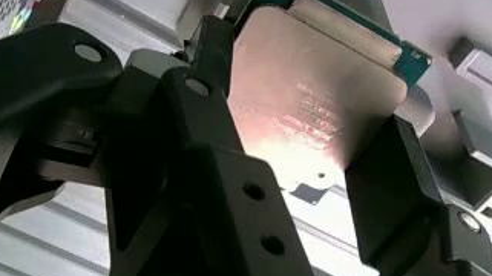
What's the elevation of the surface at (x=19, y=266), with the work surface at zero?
Its height is 0.000 meters.

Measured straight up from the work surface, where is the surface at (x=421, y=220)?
Its height is 0.225 meters.

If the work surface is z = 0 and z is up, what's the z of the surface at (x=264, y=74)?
Its height is 0.196 meters.

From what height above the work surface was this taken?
It's 0.323 meters up.

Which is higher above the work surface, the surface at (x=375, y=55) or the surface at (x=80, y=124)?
It's the surface at (x=80, y=124).

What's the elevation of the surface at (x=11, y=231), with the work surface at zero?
It's 0.000 meters up.

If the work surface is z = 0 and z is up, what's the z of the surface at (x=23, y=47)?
It's 0.234 meters up.

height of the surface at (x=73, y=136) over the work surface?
Its height is 0.238 meters.

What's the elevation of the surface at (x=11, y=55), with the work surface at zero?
It's 0.238 meters up.

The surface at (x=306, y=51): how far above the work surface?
Its height is 0.196 meters.

